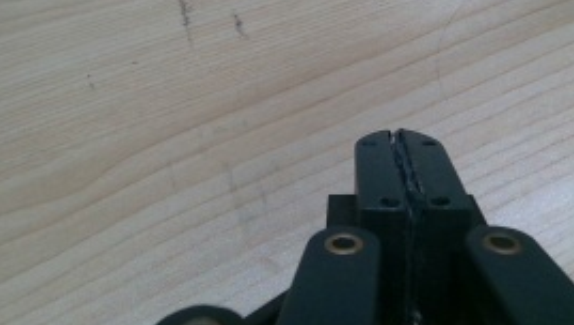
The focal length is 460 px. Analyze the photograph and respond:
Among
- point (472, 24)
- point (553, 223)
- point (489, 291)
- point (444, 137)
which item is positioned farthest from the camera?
point (472, 24)

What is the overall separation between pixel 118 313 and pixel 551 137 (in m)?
0.15

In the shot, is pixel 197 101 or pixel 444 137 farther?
pixel 197 101

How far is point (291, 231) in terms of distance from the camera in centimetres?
15.1

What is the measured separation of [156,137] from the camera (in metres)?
0.18

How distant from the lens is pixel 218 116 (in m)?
0.18

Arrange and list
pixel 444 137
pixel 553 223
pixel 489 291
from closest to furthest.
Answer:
1. pixel 489 291
2. pixel 553 223
3. pixel 444 137

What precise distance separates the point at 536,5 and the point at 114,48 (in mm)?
176

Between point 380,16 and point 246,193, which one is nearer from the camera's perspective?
point 246,193

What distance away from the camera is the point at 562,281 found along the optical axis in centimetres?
6.0

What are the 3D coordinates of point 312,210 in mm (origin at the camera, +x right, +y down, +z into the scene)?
(9, 16, 153)

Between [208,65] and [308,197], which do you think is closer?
[308,197]

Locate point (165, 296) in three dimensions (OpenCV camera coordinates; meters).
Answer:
(-0.037, 0.041, 0.149)

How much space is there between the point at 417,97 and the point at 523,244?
4.08 inches

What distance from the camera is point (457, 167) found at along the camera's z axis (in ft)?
0.49

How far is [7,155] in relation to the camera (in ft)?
0.61

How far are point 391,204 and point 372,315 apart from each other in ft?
0.09

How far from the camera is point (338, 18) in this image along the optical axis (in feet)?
0.62

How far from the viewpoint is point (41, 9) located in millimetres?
222

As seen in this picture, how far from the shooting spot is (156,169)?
171 millimetres

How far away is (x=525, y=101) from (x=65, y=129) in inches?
6.77

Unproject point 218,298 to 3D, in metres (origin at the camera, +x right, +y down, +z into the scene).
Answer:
(-0.020, 0.041, 0.146)

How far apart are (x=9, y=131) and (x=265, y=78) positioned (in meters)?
0.10
